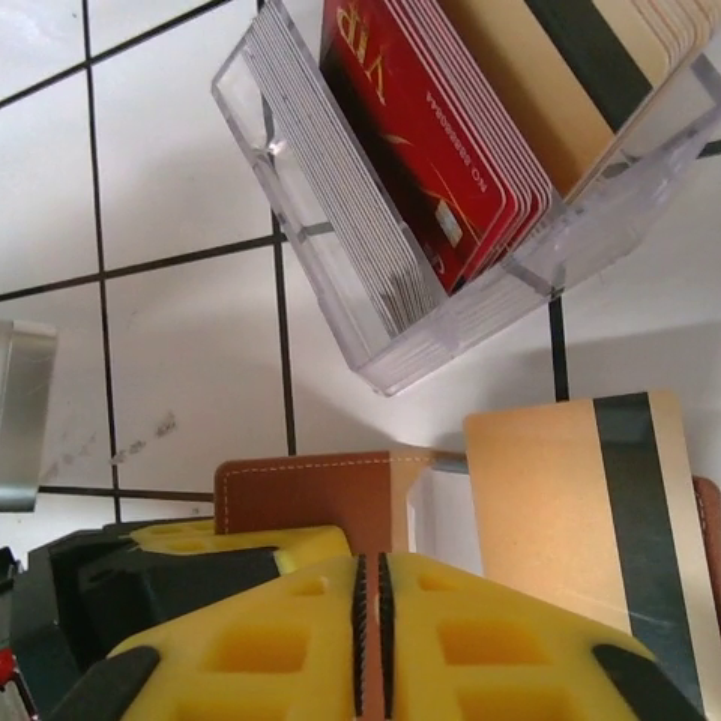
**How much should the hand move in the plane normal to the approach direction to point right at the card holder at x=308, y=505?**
1.8 cm left / 4.7 cm down.

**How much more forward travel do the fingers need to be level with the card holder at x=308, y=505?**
Approx. 7.6 cm.

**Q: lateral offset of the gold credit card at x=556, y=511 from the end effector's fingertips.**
4.8 cm right.

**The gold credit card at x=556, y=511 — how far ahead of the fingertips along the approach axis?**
Approx. 5.1 cm.

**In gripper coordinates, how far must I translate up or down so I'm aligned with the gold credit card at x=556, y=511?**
2.8 cm down.

